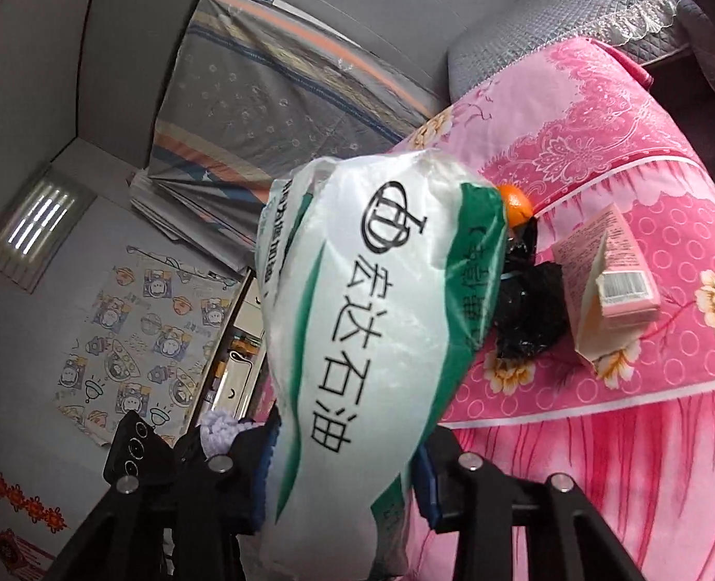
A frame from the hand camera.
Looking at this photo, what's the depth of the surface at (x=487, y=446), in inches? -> The depth is 7.7 inches.
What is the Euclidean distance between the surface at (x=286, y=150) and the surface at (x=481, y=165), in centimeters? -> Best guess: 149.3 centimeters.
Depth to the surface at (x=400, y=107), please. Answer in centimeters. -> Its depth is about 130.7 centimeters.
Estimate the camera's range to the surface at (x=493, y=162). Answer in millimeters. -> That's 361 millimeters.
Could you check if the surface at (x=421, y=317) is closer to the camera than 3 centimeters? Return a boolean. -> false
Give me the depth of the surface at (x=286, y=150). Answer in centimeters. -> 162.7 centimeters.
